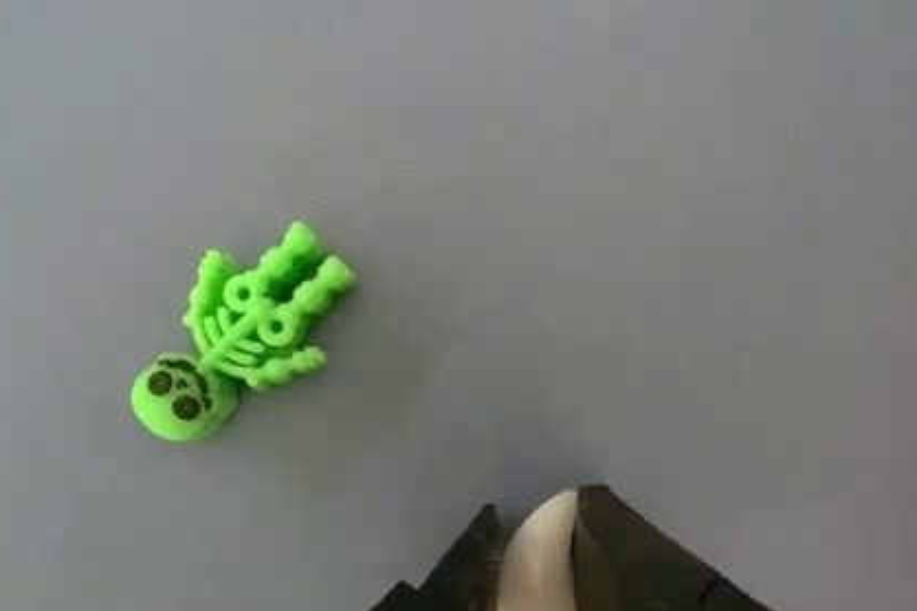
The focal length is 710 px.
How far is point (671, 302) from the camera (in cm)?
10.3
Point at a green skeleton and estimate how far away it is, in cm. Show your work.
Pixel: (253, 308)
Endpoints: (192, 439), (309, 228)
Span in the image = sqrt((309 - 192)^2 + (439 - 228)^2) = 241 px
Actual span ≈ 3.2 cm
Depth = focal length * actual span / span in the image = 710 * 3.2 / 241 = 9.4 cm
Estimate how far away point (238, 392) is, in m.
0.10
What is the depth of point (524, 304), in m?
0.10
